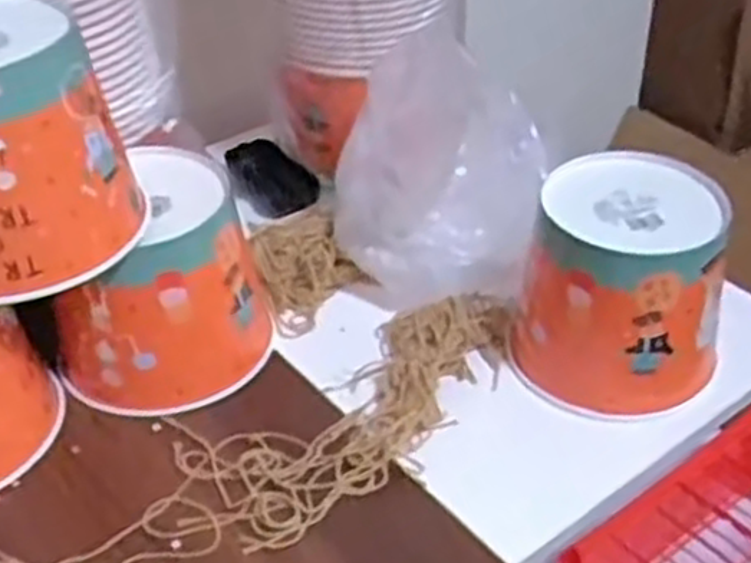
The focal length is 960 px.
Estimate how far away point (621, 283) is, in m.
0.64
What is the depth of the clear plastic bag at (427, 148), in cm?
76.5
